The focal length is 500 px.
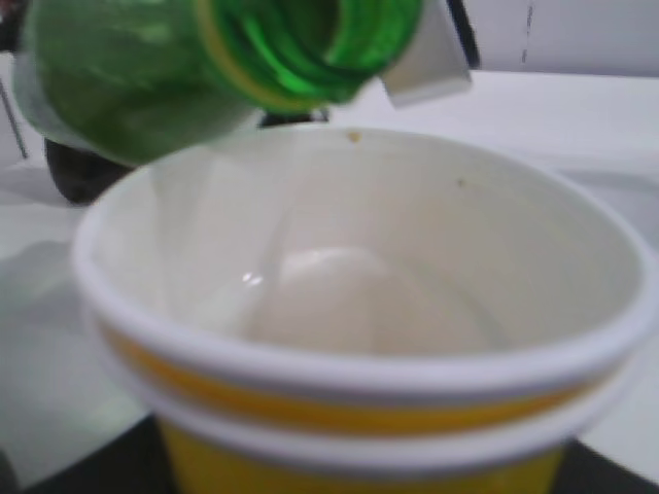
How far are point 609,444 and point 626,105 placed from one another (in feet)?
1.282

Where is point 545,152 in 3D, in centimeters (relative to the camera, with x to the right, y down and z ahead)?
(16.1, -5.8, 38.2)

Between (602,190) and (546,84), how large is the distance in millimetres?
242

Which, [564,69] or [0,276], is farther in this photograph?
[564,69]

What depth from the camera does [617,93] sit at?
0.495 meters

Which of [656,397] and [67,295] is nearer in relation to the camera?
[656,397]

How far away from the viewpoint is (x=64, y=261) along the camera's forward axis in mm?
282

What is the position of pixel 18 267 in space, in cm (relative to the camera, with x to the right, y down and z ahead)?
(-17.1, 2.0, 28.1)

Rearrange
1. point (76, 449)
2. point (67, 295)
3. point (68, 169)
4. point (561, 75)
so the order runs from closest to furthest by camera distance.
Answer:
point (76, 449)
point (67, 295)
point (68, 169)
point (561, 75)

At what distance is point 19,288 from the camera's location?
0.264 meters

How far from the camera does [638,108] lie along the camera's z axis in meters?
0.456

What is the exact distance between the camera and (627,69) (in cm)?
57.2

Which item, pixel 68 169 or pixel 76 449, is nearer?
pixel 76 449

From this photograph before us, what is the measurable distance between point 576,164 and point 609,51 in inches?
11.52

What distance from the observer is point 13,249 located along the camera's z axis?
298 mm

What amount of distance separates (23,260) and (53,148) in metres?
0.093

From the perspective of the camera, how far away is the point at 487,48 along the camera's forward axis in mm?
611

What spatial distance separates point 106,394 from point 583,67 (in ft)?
1.950

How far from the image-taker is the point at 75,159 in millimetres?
336

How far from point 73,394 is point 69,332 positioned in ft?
0.133

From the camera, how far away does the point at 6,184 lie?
37.8 cm

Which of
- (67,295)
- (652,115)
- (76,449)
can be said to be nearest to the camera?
(76,449)

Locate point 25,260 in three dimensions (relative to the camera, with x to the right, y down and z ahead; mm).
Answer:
(-170, 17, 286)
